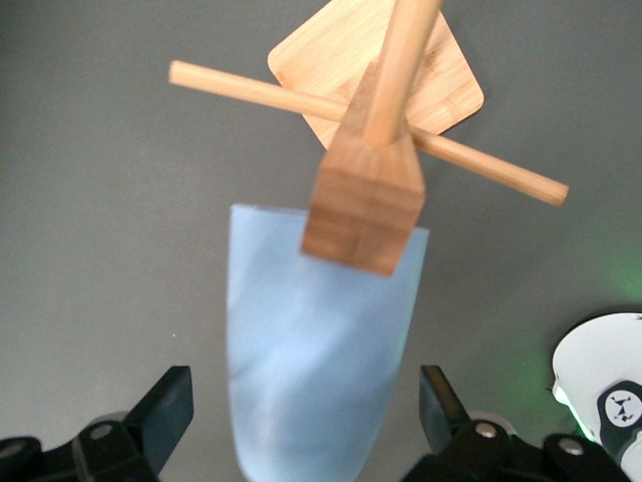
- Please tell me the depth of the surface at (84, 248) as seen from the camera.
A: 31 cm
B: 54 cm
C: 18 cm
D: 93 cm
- B
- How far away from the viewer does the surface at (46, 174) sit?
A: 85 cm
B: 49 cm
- B
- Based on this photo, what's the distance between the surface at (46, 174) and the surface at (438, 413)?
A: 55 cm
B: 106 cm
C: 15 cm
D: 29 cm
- A
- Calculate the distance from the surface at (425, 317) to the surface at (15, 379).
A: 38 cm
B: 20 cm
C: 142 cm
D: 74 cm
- D
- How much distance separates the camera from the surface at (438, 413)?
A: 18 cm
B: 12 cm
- B
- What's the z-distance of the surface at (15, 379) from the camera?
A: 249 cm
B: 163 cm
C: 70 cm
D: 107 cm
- C
